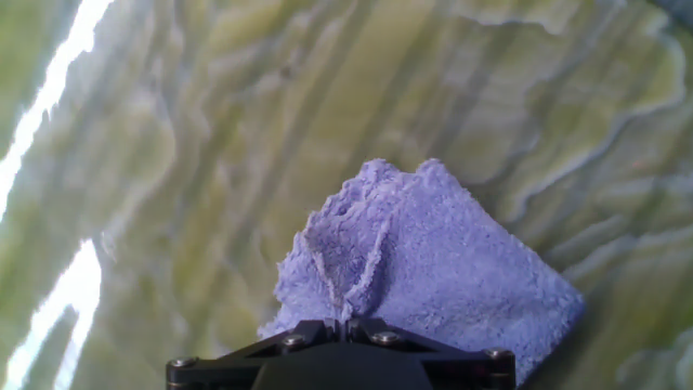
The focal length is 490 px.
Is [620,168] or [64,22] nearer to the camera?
[620,168]

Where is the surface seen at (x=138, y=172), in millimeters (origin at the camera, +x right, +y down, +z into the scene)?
(-141, -12, 326)

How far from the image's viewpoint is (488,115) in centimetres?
31.2

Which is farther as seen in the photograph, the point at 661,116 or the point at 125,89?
the point at 125,89

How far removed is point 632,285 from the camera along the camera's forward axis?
306 millimetres

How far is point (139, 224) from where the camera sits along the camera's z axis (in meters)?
0.326

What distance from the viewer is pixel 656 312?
30.5 centimetres

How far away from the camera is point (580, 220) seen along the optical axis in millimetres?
308

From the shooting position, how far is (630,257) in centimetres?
30.6

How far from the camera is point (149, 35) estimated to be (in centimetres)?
32.5

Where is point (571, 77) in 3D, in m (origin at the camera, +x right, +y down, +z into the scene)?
(0.139, -0.071, 0.309)

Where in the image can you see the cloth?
[433, 260]

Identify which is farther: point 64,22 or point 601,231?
point 64,22

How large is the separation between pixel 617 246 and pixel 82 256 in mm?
346

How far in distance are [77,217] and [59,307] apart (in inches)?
2.42

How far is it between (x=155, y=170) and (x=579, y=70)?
28.0 centimetres

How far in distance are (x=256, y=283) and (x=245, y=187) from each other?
0.206 ft

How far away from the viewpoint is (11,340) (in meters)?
0.331
